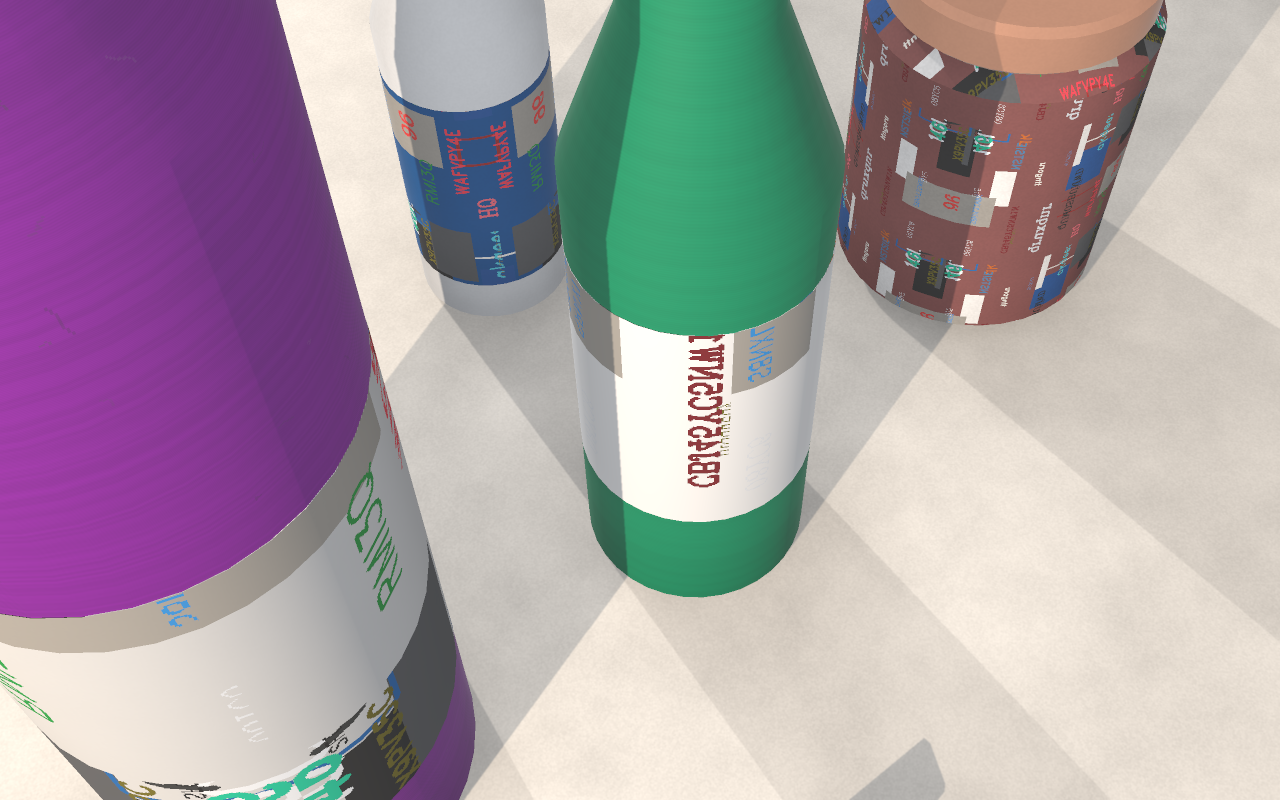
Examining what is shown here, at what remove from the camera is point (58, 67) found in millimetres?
161

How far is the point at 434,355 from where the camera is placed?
447 mm

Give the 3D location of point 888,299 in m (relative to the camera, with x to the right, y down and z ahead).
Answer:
(0.076, -0.031, 0.447)

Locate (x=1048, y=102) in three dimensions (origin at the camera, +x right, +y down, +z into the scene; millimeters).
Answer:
(103, -75, 369)

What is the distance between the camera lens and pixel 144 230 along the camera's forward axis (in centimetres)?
17.4

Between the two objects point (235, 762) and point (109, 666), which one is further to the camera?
point (235, 762)

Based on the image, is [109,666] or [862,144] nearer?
[109,666]

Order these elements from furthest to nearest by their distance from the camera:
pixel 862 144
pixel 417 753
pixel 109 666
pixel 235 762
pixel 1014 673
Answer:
pixel 862 144 > pixel 1014 673 > pixel 417 753 > pixel 235 762 > pixel 109 666

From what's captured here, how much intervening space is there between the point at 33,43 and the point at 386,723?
17.8cm

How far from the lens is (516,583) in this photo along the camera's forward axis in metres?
0.40

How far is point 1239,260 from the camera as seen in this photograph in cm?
46.2

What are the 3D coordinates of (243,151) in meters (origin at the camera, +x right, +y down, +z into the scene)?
(-0.050, -0.031, 0.185)

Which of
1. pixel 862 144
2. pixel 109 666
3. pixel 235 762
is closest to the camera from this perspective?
pixel 109 666

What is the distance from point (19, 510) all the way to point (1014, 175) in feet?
0.90

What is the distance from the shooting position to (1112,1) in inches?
14.19

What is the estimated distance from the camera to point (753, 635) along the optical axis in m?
0.39

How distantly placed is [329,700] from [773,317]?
0.12 metres

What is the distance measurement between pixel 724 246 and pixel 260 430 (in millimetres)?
105

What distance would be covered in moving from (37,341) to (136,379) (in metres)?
0.02

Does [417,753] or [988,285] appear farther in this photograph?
[988,285]

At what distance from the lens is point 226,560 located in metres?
0.23

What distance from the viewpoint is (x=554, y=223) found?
0.44 metres

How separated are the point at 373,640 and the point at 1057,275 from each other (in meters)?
0.25
